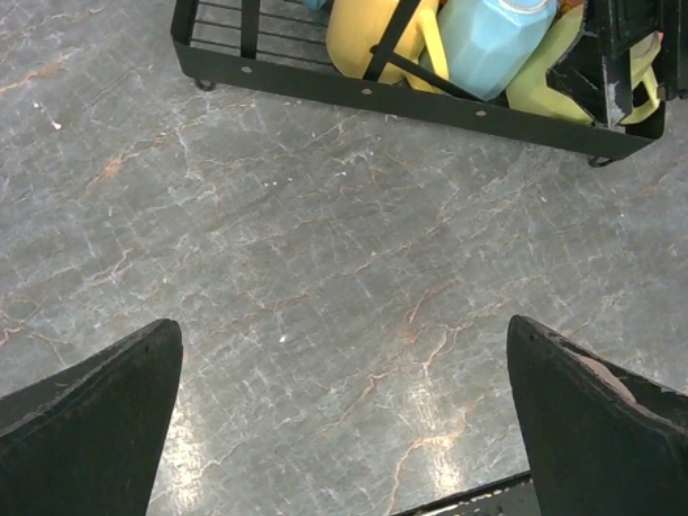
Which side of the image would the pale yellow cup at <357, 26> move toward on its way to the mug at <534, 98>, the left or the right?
Right
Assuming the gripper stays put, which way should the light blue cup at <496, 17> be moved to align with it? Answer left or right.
Left
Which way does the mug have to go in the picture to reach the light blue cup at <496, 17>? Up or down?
Up
